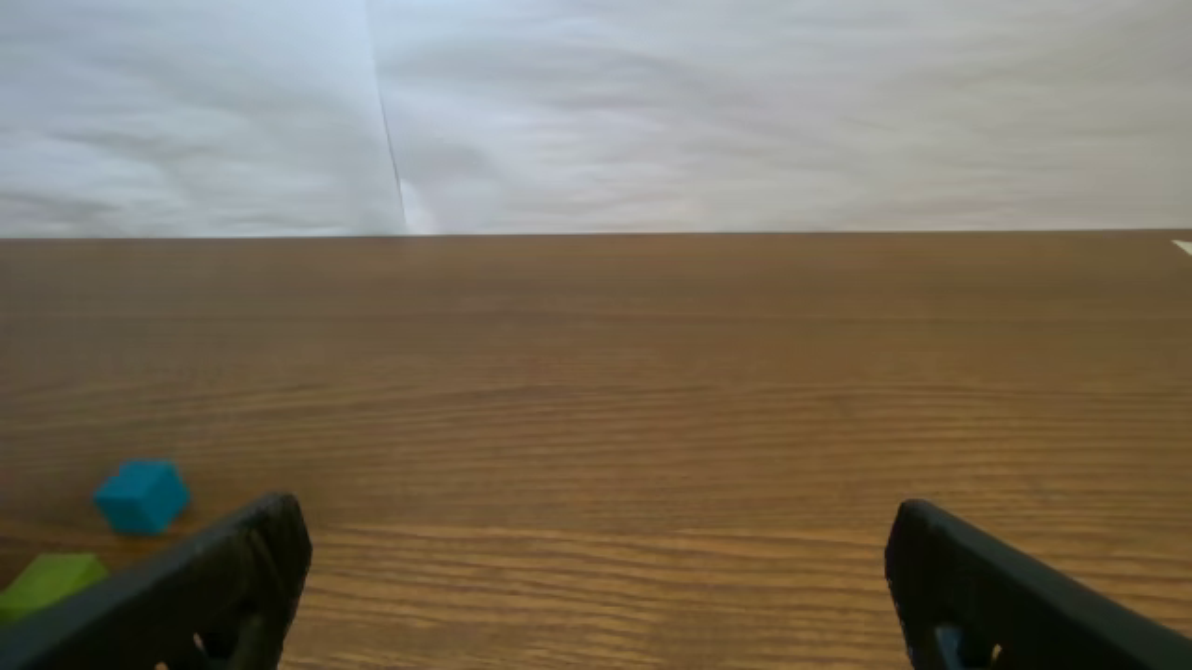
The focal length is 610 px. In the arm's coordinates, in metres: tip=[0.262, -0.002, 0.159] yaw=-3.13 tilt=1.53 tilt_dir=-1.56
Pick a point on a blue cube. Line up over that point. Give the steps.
Blue cube: pixel (142, 494)
Spot straight below the gripper: below the picture
Error right in the picture ≈ -0.239 m
Error up in the picture ≈ 0.153 m
Picture right, in the arm's axes = (cos(yaw), sin(yaw)) = (cos(-3.13), sin(-3.13)) = (-1.000, -0.012)
Picture up, in the arm's axes = (-sin(yaw), cos(yaw)) = (0.012, -1.000)
Move = error right × picture right + error up × picture up = -0.239 × (-1.000, -0.012) + 0.153 × (0.012, -1.000) = (0.241, -0.150) m
Goal = tip + move = (0.262, -0.002) + (0.241, -0.150) = (0.503, -0.152) m
Length of the move = √(0.241² + (-0.150)²) = 0.284 m
Lined up before the move (within 0.02 m)? 0.284 ≥ 0.02, so no
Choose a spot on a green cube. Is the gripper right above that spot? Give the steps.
Green cube: pixel (45, 581)
Spot straight below the gripper: below the picture
Error right in the picture ≈ -0.245 m
Error up in the picture ≈ 0.099 m
Picture right, in the arm's axes = (cos(yaw), sin(yaw)) = (cos(-3.13), sin(-3.13)) = (-1.000, -0.012)
Picture up, in the arm's axes = (-sin(yaw), cos(yaw)) = (0.012, -1.000)
Move = error right × picture right + error up × picture up = -0.245 × (-1.000, -0.012) + 0.099 × (0.012, -1.000) = (0.246, -0.096) m
Goal = tip + move = (0.262, -0.002) + (0.246, -0.096) = (0.508, -0.098) m
Length of the move = √(0.246² + (-0.096)²) = 0.264 m
Lined up (within 0.02 m)? 0.264 ≥ 0.02, so no
